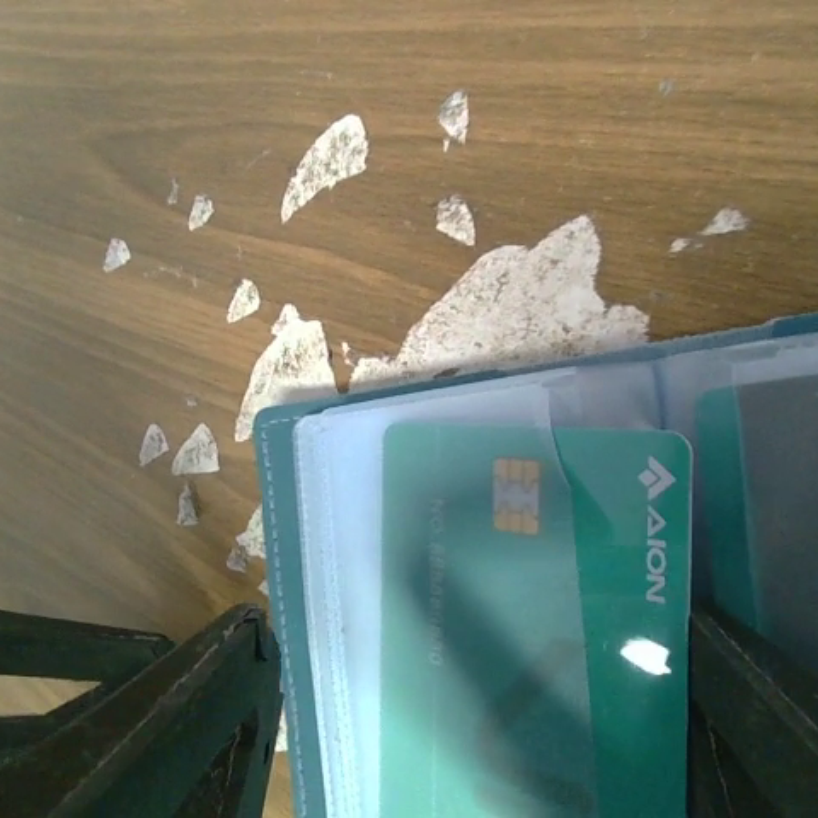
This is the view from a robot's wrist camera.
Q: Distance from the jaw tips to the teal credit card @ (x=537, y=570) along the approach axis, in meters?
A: Approx. 0.005 meters.
